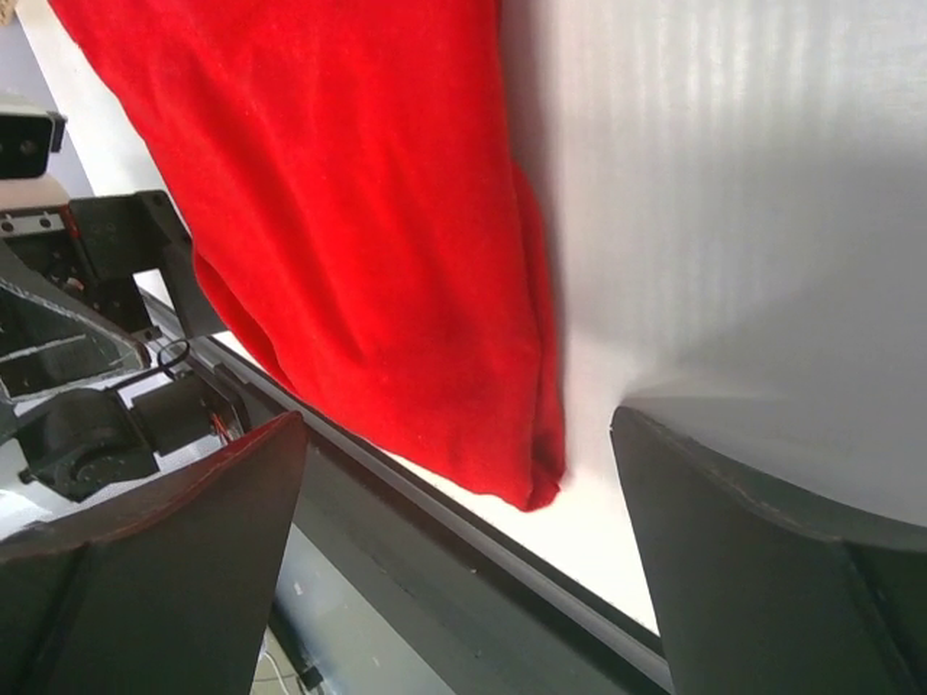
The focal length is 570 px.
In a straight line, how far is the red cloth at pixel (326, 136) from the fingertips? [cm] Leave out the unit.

8.5

